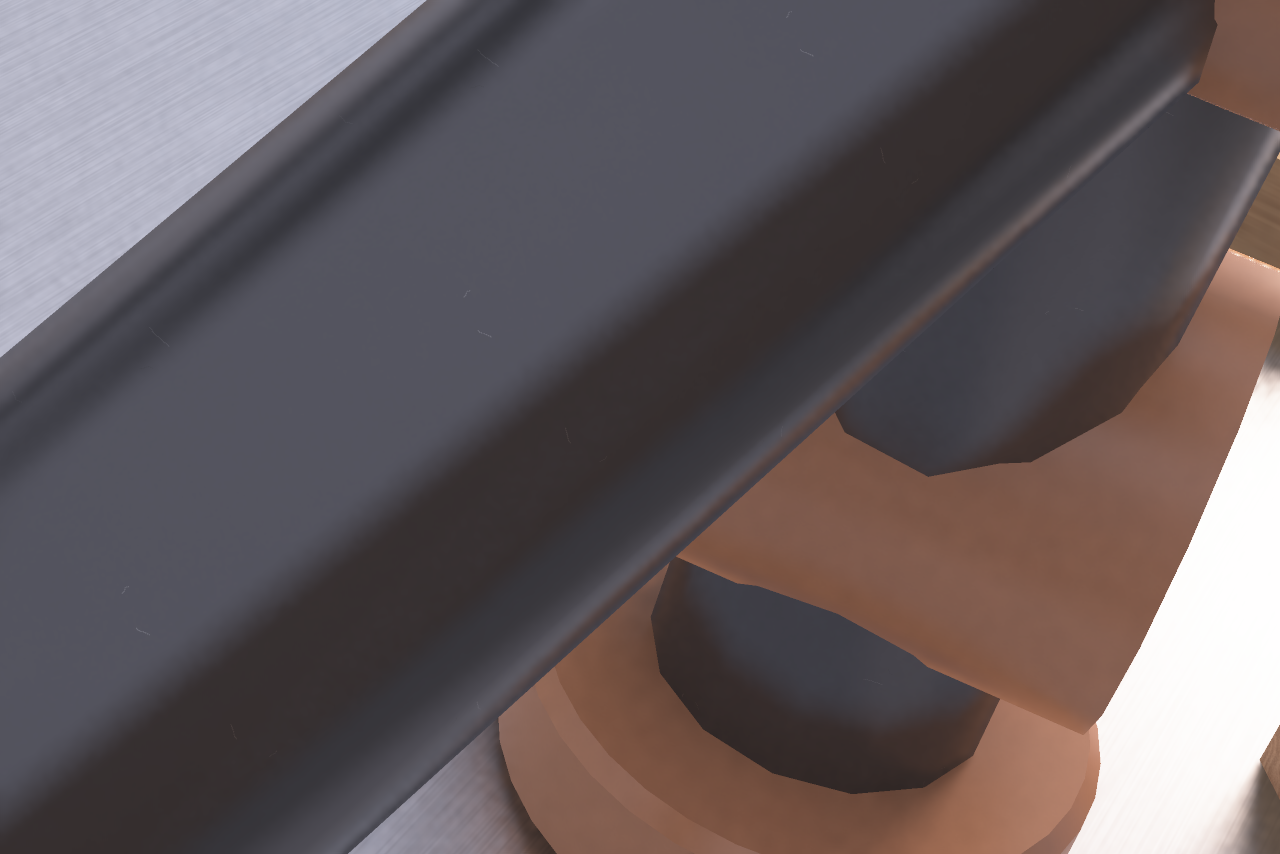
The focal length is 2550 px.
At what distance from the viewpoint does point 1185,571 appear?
70.0 centimetres

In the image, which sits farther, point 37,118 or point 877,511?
point 37,118

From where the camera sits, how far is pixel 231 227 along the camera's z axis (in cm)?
31.9

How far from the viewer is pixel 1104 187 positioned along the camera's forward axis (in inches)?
15.96

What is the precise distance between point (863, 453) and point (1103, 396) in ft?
0.155

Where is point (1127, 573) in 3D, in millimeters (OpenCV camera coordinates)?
(91, 27, 479)

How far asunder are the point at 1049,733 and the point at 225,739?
0.312m

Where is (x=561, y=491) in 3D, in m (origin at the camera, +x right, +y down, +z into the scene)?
(-0.010, 0.008, 0.315)

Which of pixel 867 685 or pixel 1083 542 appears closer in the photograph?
pixel 1083 542

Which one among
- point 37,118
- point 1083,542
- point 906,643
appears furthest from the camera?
point 37,118

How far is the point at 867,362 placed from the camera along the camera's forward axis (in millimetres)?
344

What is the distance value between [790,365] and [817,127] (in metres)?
0.031

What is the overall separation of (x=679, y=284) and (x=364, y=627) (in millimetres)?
57

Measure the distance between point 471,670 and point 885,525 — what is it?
0.182 metres

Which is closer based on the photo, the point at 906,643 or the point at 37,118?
the point at 906,643

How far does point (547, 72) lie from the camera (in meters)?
0.318

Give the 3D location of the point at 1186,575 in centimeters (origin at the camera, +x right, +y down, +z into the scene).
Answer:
(15.0, 4.1, 69.9)

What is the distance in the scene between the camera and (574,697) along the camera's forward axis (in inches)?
21.66

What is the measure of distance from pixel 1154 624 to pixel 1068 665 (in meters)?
0.192

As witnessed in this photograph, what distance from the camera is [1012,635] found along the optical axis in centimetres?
49.5

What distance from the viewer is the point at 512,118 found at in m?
0.315

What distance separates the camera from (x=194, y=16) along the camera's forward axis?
79.4 centimetres

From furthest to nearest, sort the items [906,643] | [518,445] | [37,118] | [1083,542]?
[37,118] → [906,643] → [1083,542] → [518,445]
